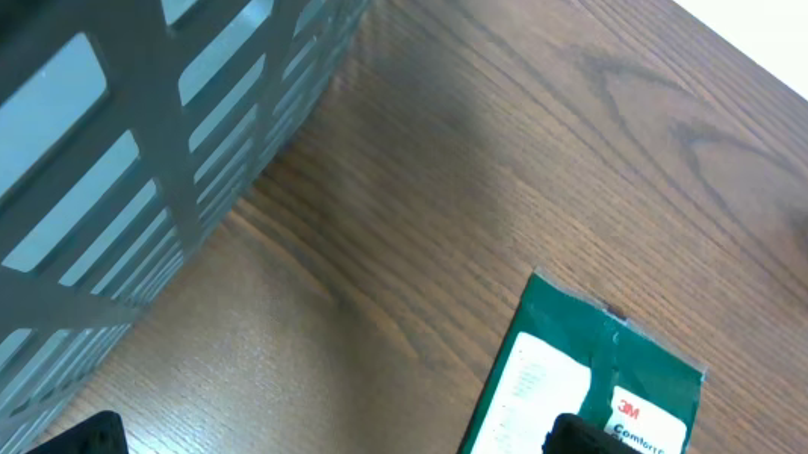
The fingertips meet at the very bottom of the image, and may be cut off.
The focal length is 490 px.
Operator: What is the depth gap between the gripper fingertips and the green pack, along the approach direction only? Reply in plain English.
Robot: Close to 17.7 cm.
